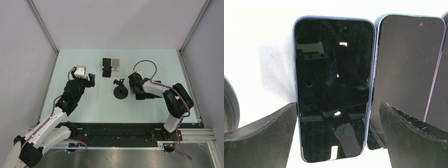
The front-to-back separation from pixel x=322, y=63 back to pixel x=351, y=154 is 4 cm.
The front-to-back separation from pixel x=239, y=134 back to pixel x=260, y=68 is 6 cm.
Along the camera's viewing axis, pixel x=346, y=102 is 15 cm out.
From the lens, pixel x=439, y=82 is about 17 cm away.
The distance from pixel x=327, y=91 to pixel x=239, y=134 is 8 cm.
Relative to the camera, pixel x=327, y=91 sits at a depth of 15 cm.
